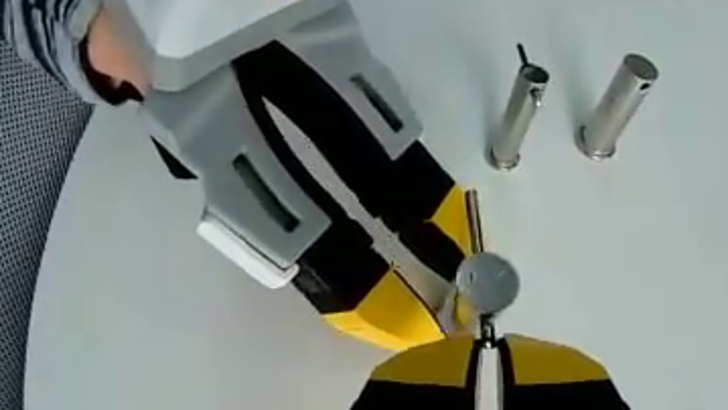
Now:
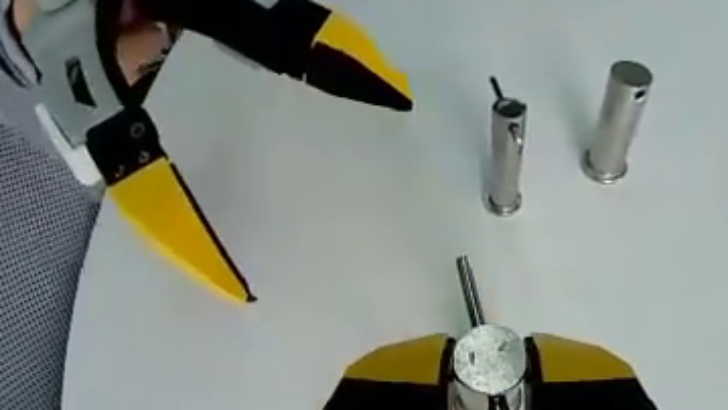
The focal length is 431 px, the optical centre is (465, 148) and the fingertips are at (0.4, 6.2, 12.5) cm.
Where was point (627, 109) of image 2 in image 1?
[630, 98]
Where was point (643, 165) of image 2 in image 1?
[630, 150]
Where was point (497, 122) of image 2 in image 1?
[520, 84]
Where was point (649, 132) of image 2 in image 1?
[641, 123]
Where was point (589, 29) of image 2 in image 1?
[602, 17]
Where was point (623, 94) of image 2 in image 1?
[630, 83]
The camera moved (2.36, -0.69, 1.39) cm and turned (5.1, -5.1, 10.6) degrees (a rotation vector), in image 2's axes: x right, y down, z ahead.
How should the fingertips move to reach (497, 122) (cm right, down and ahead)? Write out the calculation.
Match in image 1: (520, 84)
Lens distortion: small
With the camera's turn undone = (520, 84) rotated by (-5.1, 5.1, -10.6) degrees = (549, 109)
Parallax in x = 549 - 497 = 52 px
Pixels from centre = 549 - 465 = 84 px
Depth = (focal length × move right - pixels from centre × move ahead) / parallax = (431 × 2.36 - 84 × 1.39) / 52 = (1017.16 - 116.76) / 52 = 900.4 / 52 = 17.3 cm
Right of the camera = (x - centre x) × depth / focal length = (497 - 465) × 17.3 / 431 = 1.3 cm
Down from the camera = (y - centre y) × depth / focal length = (122 - 148) × 17.3 / 431 = -1.0 cm
From the fingertips = (right, down, depth) - fingertips = (1.3, -1.0, 17.3) - (0.4, 6.2, 12.5) = (0.9, -7.2, 4.8) cm
Between the fingers? no
